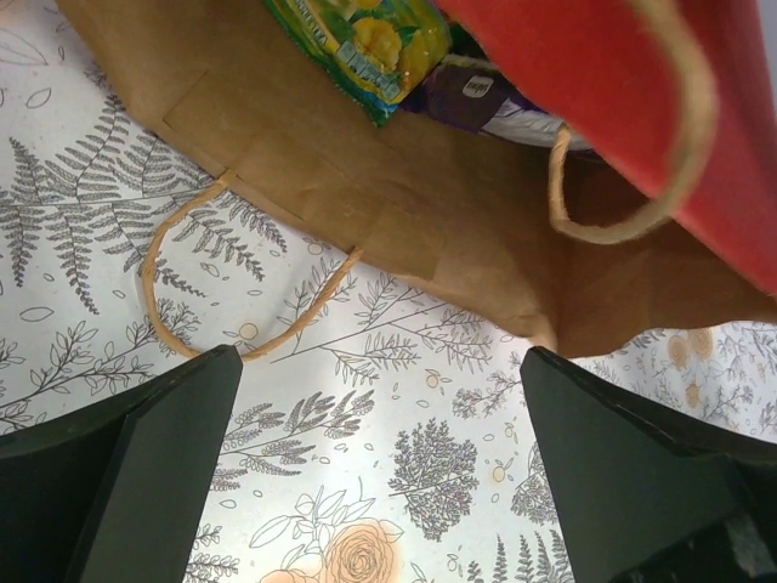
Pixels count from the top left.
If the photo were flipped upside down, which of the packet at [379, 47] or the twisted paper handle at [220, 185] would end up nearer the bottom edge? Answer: the packet
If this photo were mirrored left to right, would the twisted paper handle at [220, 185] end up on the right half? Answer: yes
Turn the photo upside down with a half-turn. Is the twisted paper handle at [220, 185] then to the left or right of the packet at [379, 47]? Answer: right
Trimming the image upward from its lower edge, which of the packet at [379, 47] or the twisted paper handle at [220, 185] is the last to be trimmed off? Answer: the packet
